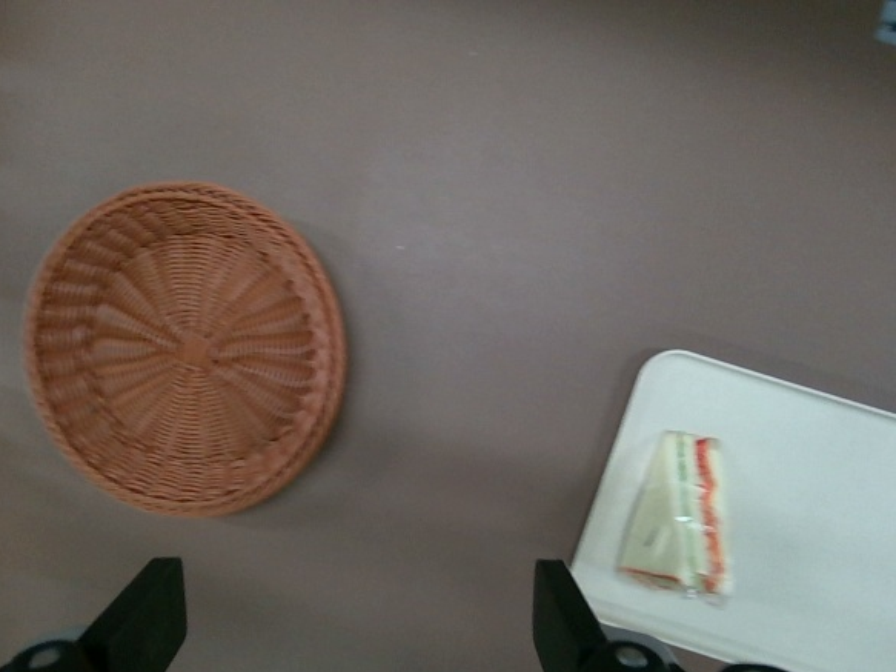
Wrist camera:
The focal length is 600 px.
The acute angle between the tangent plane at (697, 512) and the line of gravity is 40°.
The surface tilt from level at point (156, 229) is 55°.
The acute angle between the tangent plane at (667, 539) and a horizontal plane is 85°.
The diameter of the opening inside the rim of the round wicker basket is 27.3cm.
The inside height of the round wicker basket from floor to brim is 4.4cm.
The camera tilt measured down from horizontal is 88°.
